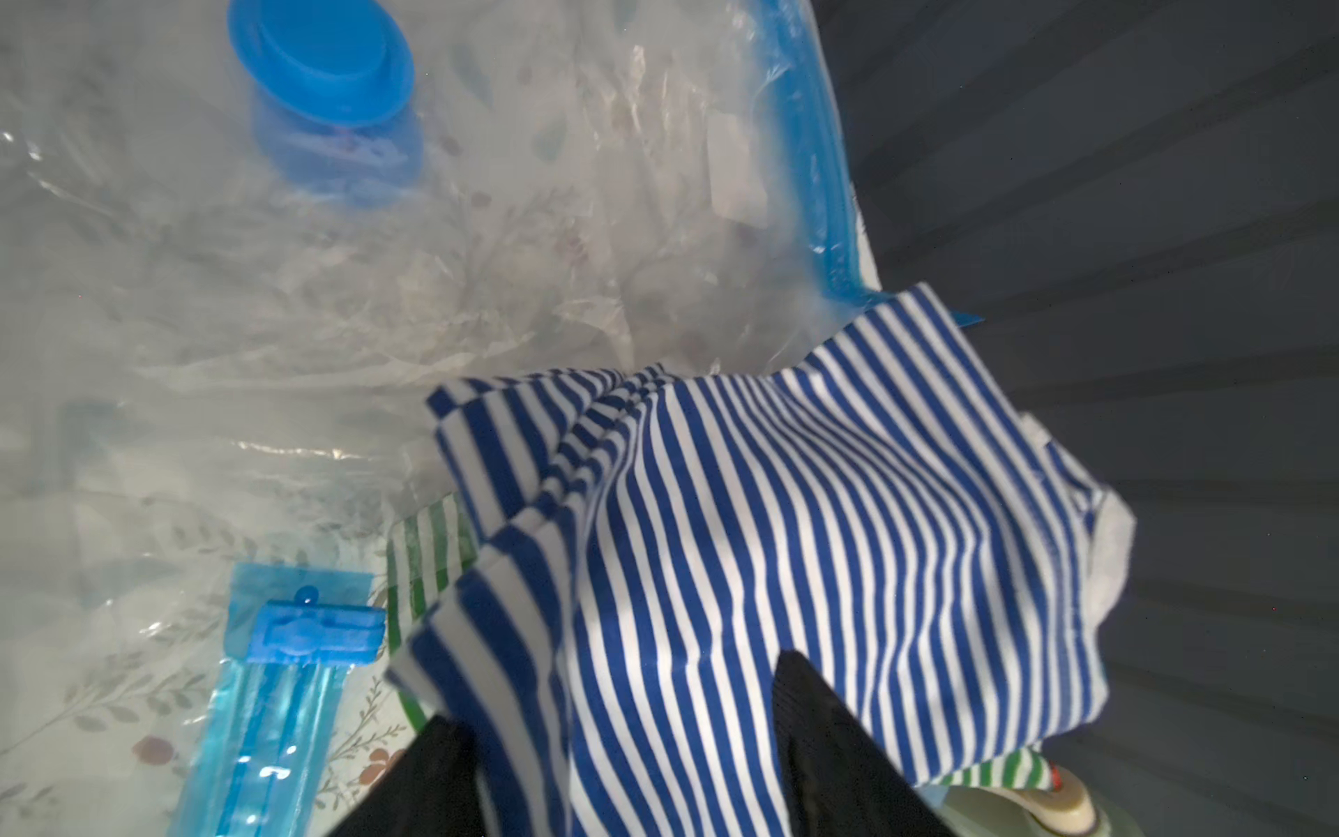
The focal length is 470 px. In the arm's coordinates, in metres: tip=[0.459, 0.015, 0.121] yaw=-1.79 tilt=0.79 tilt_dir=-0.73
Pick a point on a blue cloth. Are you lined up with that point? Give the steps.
Blue cloth: at (839, 507)
Where the gripper would land if it went straight down: (576, 627)
Error right in the image ~ 0.090 m
Error up in the image ~ 0.033 m
Image right, in the arm's axes = (cos(yaw), sin(yaw)) = (cos(-1.79), sin(-1.79)) = (-0.217, -0.976)
Image up, in the arm's axes = (-sin(yaw), cos(yaw)) = (0.976, -0.217)
Move = error right * image right + error up * image up = 0.090 * (-0.217, -0.976) + 0.033 * (0.976, -0.217) = (0.013, -0.095) m
Target = tip + move = (0.459, 0.015) + (0.013, -0.095) = (0.472, -0.080) m
Length of the move = sqrt(0.013**2 + (-0.095)**2) = 0.096 m
Lined up (within 0.02 m)? 0.096 >= 0.02, so no
